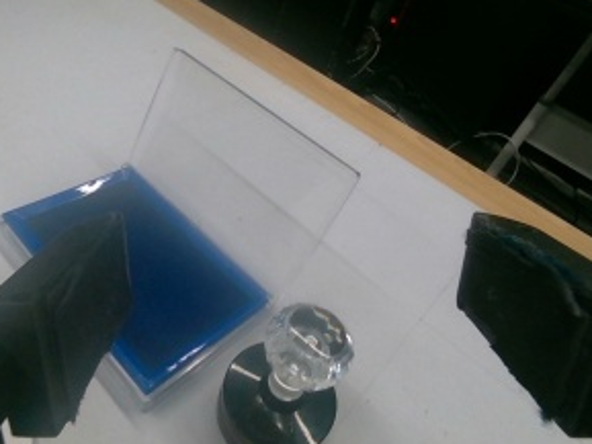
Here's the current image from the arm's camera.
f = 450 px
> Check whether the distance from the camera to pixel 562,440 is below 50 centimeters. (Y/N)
Y
